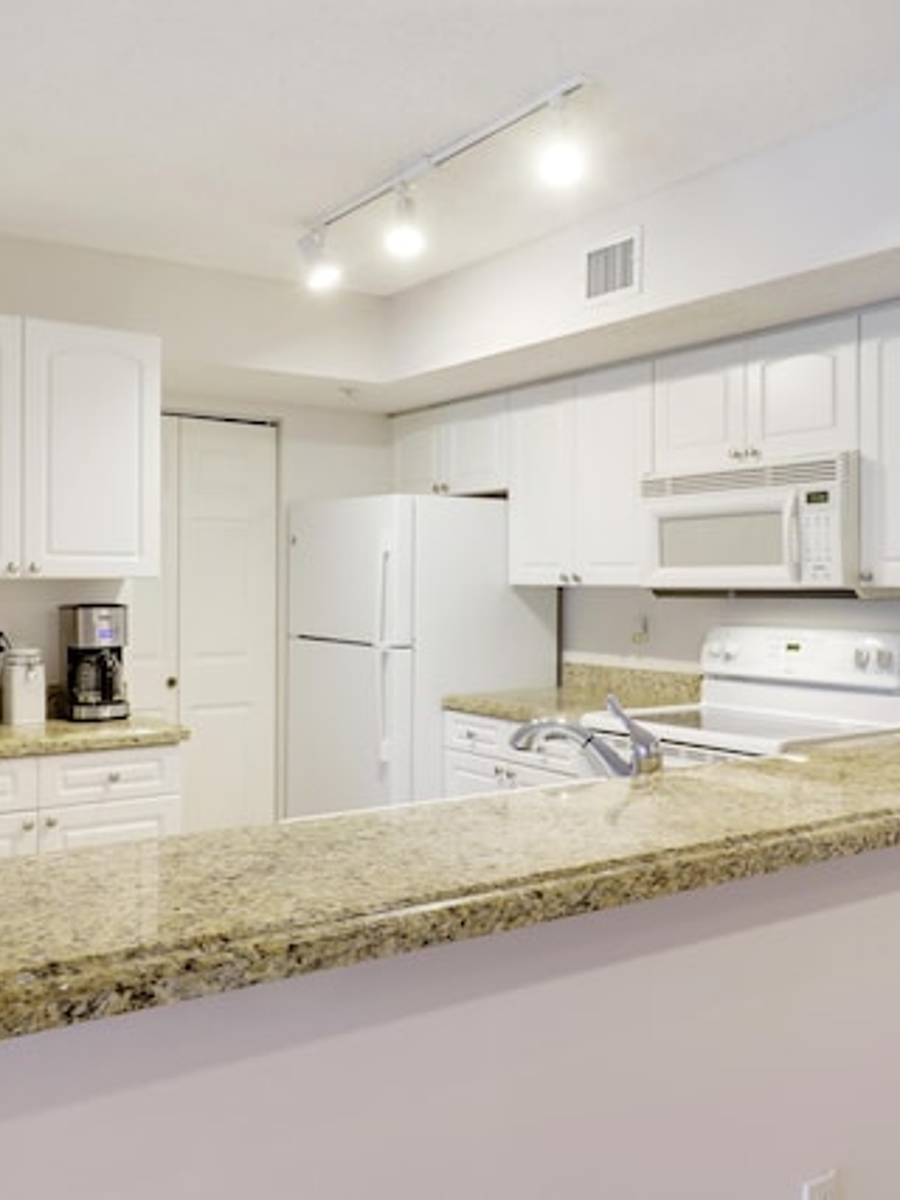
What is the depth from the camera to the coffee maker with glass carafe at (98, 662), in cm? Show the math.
Edge pixels: (93, 603), (96, 721)
True size across the line of sight ≈ 39.5 cm
Size in pixels = √((96 - 93)² + (721 - 603)²) = 118 px
Focal length ≈ 1070 px
Distance = focal length · true size / size in pixels = 1070 · 39.5 / 118 = 358.2 cm
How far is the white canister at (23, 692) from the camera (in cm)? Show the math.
Edge pixels: (21, 647), (25, 727)
True size across the line of sight ≈ 25.8 cm
Size in pixels = √((25 - 21)² + (727 - 647)²) = 80 px
Distance = focal length · true size / size in pixels = 1070 · 25.8 / 80 = 345.1 cm
